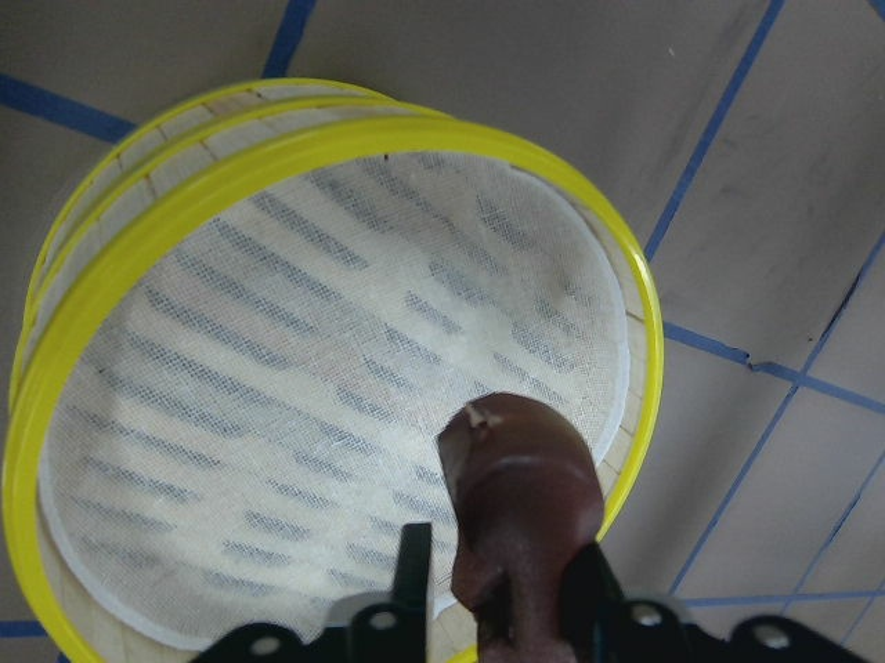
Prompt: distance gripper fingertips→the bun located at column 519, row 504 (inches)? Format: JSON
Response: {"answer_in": 1.0}

